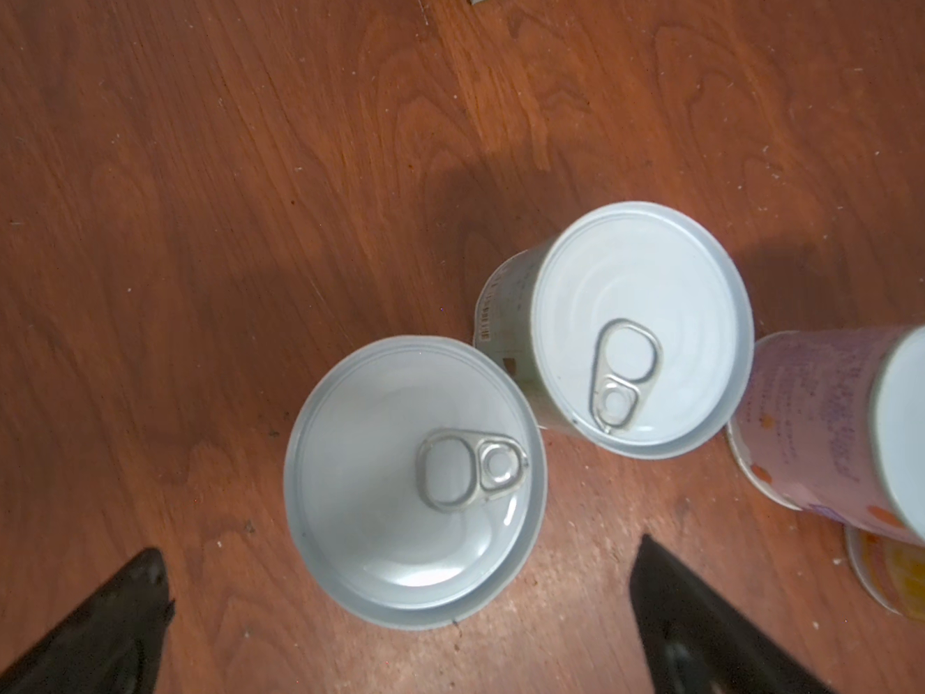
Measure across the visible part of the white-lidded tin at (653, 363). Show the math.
Real span ≈ 7.5 cm
Endpoints: (552, 241), (713, 434)
Span in the image = √((713 − 552)² + (434 − 241)²) = 251 px
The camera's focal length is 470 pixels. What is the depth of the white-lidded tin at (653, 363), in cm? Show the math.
Distance from the camera = focal length × real span / span in the image = 470 × 7.5 / 251 = 14.0 cm
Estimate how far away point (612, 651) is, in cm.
19.5
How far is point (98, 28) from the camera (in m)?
0.20
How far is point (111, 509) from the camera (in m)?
0.18
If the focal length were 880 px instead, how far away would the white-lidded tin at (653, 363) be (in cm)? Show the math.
Distance from the camera = focal length × real span / span in the image = 880 × 7.5 / 251 = 26.3 cm
